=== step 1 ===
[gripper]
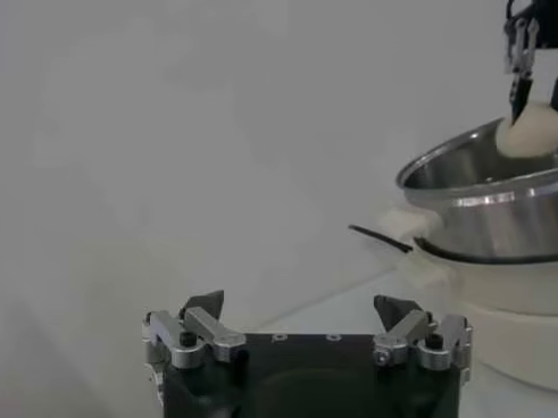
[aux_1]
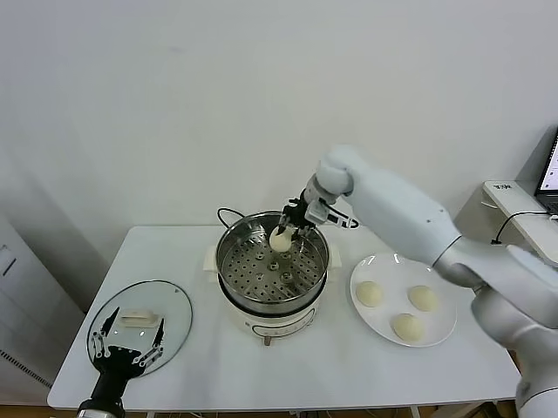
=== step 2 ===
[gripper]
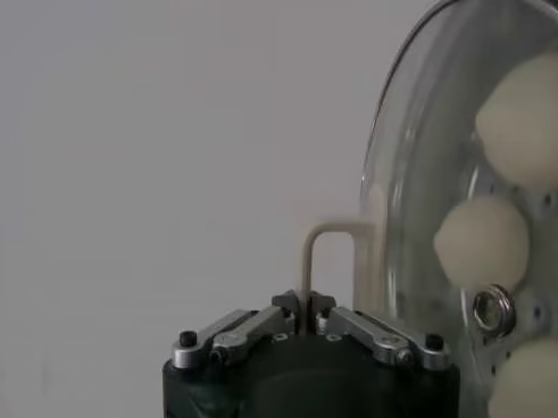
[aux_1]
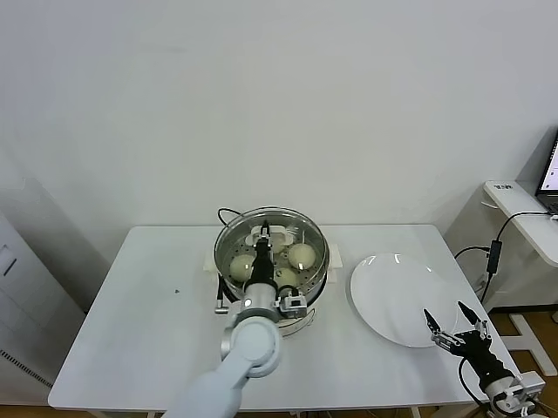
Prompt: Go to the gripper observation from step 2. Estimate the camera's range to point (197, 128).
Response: Measured from the camera, point (197, 128) is 48.2 cm away.

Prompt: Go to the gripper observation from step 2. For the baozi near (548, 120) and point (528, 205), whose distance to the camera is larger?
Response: For the baozi near (548, 120) versus point (528, 205), the deeper object is point (528, 205).

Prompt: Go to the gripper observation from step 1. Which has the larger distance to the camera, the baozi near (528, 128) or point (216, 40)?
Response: Of the baozi near (528, 128) and point (216, 40), the one farther from the camera is point (216, 40).

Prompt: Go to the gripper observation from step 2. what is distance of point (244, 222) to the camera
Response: The range from the camera to point (244, 222) is 48.5 cm.

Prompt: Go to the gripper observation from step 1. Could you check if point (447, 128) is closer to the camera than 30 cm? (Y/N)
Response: N

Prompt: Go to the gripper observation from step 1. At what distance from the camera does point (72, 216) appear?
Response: Point (72, 216) is at a depth of 59.7 cm.

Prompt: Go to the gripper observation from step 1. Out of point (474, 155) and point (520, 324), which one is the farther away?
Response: Seen from the camera, of point (474, 155) and point (520, 324) the further one is point (474, 155).

